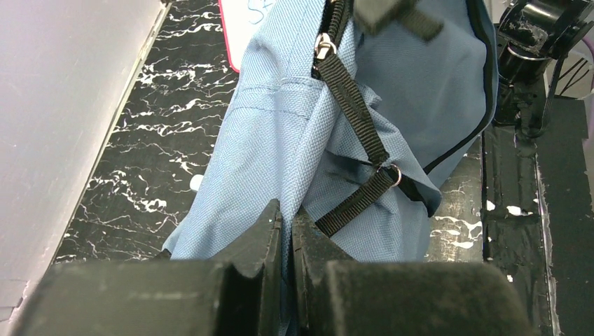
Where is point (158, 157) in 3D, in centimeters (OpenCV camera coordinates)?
(-25.9, -2.7, 59.0)

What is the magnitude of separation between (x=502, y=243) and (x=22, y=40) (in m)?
0.812

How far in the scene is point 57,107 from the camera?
0.572m

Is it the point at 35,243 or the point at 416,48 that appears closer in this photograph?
the point at 416,48

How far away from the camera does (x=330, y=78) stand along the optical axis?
4.92 inches

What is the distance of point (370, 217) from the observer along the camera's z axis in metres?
0.151

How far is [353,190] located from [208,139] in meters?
0.472

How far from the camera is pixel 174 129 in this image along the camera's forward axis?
0.607 meters

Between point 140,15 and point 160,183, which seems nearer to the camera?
point 160,183

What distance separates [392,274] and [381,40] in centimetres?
14.7

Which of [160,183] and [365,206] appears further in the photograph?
[160,183]

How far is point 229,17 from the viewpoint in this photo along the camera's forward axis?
22.17 inches

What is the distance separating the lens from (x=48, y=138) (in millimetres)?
561

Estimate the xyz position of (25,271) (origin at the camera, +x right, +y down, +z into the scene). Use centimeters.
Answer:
(-47.8, 18.2, 53.8)

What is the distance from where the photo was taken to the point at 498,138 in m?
0.445

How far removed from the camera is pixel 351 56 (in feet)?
0.426

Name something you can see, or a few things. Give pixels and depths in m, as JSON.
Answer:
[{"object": "student bag", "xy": [280, 139], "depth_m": 0.140}]

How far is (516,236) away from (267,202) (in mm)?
397
